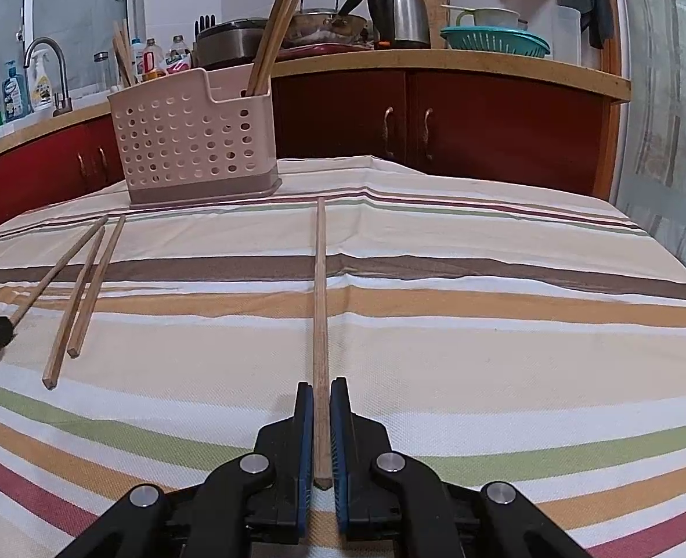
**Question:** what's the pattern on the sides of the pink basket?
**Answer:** it has rows of small round holes.

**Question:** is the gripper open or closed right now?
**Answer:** nearly closed, around a stick

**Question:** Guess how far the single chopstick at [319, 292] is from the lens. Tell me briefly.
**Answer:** 189 millimetres from the camera.

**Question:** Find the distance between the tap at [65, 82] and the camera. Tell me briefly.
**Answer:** 879 millimetres or so.

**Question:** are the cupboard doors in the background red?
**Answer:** yes, they're a dark red.

